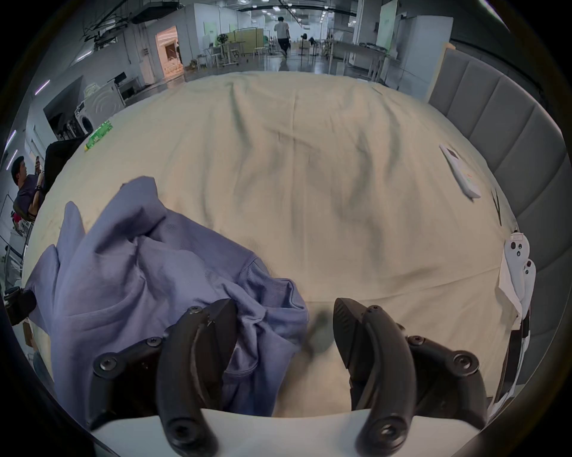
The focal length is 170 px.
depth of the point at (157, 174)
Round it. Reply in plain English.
Looking through the camera, the point at (157, 174) is about 18 centimetres away.
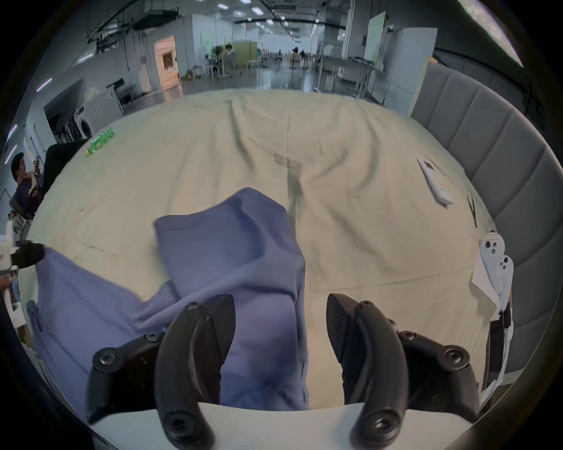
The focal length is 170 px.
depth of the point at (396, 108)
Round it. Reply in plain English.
Looking through the camera, the point at (396, 108) is about 176 centimetres away.
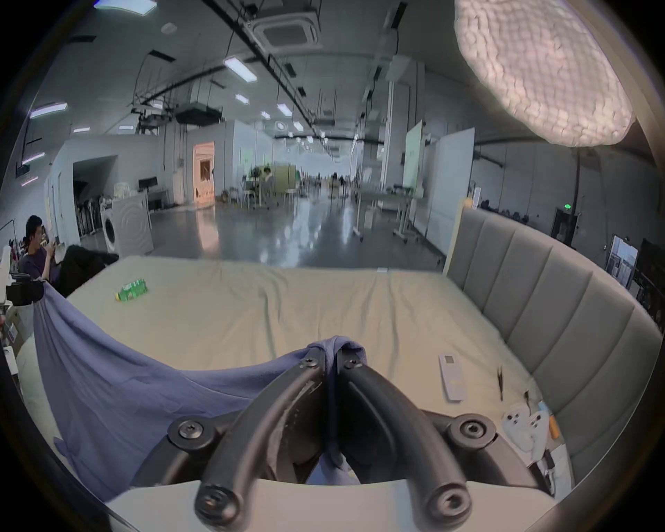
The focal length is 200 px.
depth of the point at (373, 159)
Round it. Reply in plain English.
Looking through the camera, the point at (373, 159) is about 627 centimetres away.
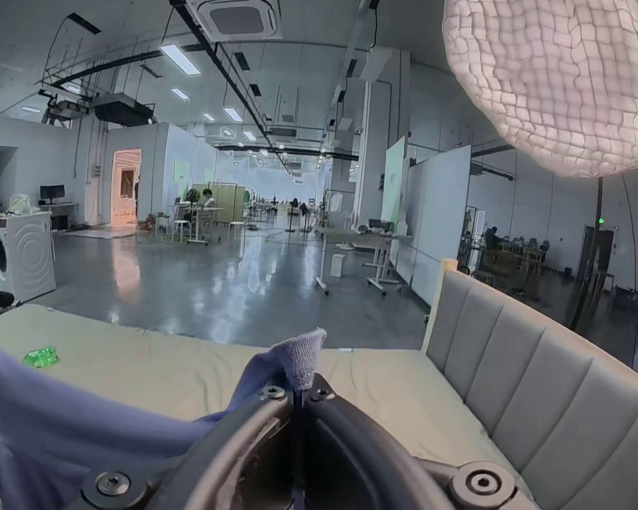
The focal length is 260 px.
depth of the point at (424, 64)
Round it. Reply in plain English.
Looking through the camera, the point at (424, 64) is about 532 centimetres away.
